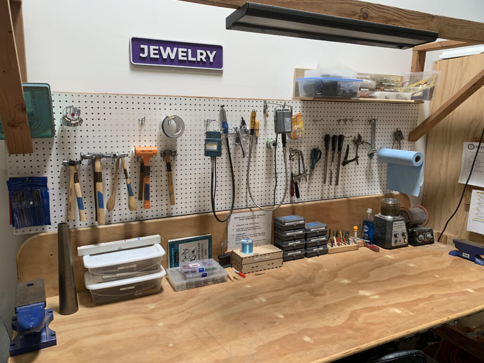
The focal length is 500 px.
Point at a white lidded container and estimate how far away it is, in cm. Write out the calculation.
Pixel: (124, 263)
Edge pixels: (86, 267), (161, 257)
Size in pixels = √((161 − 86)² + (267 − 257)²) = 76 px
Physical size ≈ 30.6 cm
Distance = focal length × physical size ÷ size in pixels = 500 × 30.6 ÷ 76 = 201.3 cm
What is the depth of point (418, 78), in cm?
265.7
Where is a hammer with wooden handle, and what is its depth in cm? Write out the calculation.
Pixel: (98, 181)
Edge pixels: (96, 152), (100, 224)
Size in pixels = √((100 − 96)² + (224 − 152)²) = 72 px
Physical size ≈ 29.2 cm
Distance = focal length × physical size ÷ size in pixels = 500 × 29.2 ÷ 72 = 202.8 cm
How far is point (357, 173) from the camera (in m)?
2.666
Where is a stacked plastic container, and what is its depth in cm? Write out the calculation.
Pixel: (124, 273)
Edge pixels: (84, 282), (160, 264)
Size in pixels = √((160 − 84)² + (282 − 264)²) = 78 px
Physical size ≈ 31.3 cm
Distance = focal length × physical size ÷ size in pixels = 500 × 31.3 ÷ 78 = 200.6 cm
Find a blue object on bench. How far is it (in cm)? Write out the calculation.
Pixel: (32, 319)
Edge pixels: (31, 351), (32, 280)
Size in pixels = √((32 − 31)² + (351 − 280)²) = 71 px
Physical size ≈ 23.5 cm
Distance = focal length × physical size ÷ size in pixels = 500 × 23.5 ÷ 71 = 165.5 cm
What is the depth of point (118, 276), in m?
1.982
